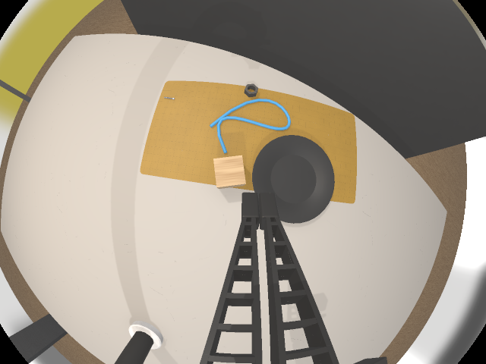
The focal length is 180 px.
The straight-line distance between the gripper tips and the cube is 17.2 cm.
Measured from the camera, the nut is 33.9 cm away.
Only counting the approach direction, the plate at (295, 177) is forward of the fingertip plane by 18.4 cm.
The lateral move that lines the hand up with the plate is 8.9 cm right.
